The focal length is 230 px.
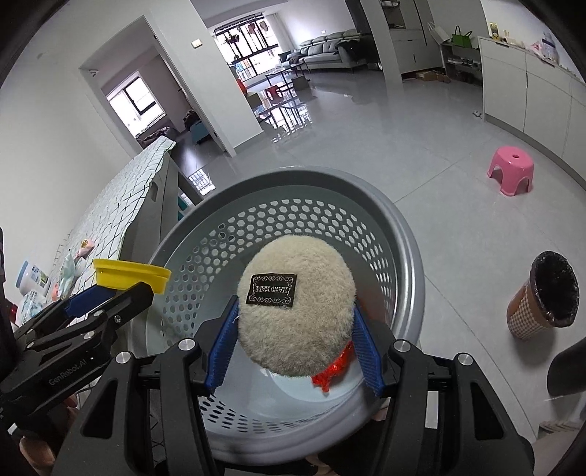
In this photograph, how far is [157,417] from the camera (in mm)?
106

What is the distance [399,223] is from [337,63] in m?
4.64

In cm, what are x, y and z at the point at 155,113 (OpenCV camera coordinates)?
(-363.0, -356.7, 424.5)

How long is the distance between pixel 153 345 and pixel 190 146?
161.94 inches

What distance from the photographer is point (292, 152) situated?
5.804 feet

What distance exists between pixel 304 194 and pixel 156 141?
37.45 inches

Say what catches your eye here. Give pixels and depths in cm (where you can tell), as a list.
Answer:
- black liner (546, 297)
- round beige plush puff (297, 311): 9.6 cm
- yellow bowl (132, 278): 13.3 cm
- basket (403, 264): 12.0 cm

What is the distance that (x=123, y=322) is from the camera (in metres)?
0.10

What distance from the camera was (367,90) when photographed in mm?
2280

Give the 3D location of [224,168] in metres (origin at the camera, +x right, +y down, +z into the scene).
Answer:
(-0.696, -0.819, 2.085)

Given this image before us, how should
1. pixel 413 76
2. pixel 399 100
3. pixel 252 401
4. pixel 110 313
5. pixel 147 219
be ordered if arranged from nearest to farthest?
1. pixel 110 313
2. pixel 252 401
3. pixel 147 219
4. pixel 399 100
5. pixel 413 76

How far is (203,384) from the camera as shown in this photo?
60 millimetres

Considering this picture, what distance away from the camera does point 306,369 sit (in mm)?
92

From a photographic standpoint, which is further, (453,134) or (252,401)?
(453,134)

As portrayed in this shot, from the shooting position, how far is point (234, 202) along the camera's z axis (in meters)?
0.26

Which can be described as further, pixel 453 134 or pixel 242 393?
pixel 453 134

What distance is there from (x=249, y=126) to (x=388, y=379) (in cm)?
249.5

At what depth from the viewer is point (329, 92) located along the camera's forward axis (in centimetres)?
262.3
